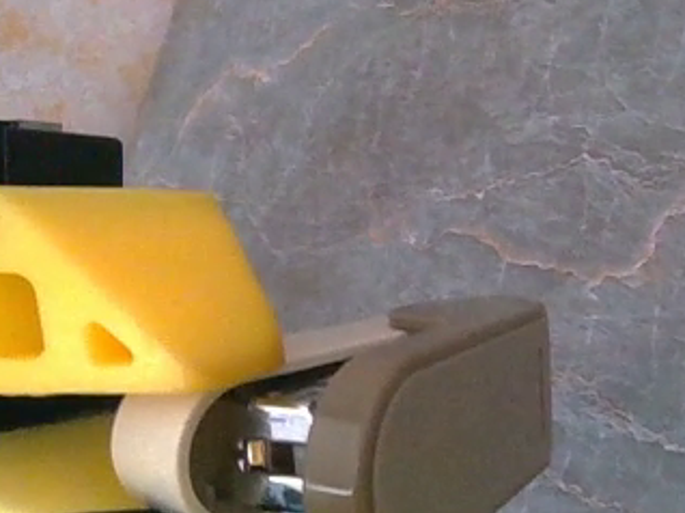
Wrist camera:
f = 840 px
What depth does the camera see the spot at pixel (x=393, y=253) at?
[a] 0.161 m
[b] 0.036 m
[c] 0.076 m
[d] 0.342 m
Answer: d
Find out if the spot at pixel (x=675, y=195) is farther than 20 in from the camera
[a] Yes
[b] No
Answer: b
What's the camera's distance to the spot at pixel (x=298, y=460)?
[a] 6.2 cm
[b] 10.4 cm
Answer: b
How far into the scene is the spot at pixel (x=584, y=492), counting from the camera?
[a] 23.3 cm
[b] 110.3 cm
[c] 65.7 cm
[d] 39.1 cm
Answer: a
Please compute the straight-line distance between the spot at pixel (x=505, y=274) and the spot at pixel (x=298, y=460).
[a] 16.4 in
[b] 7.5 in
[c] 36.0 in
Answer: b
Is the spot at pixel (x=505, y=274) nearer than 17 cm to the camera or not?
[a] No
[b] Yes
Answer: a
